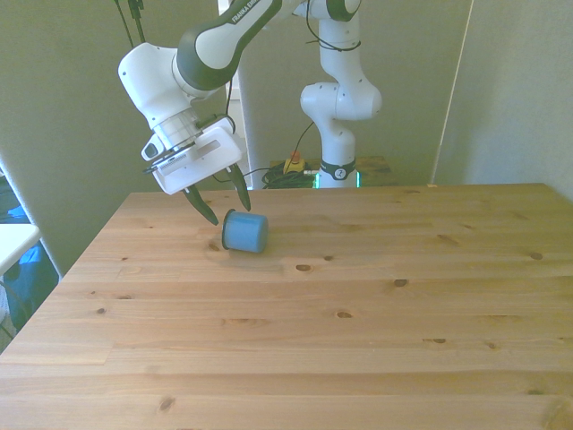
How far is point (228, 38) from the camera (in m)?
0.587
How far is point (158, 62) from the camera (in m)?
0.619
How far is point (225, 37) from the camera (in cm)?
58.3
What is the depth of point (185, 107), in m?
0.646
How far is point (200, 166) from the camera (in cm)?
67.7
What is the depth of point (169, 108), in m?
0.626
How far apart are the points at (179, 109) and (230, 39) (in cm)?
14.9
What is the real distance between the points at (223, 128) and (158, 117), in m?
0.113
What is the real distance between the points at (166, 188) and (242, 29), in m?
0.332
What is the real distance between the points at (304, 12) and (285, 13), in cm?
14.8
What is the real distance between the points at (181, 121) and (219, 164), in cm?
10.1
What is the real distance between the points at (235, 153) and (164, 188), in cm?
18.1
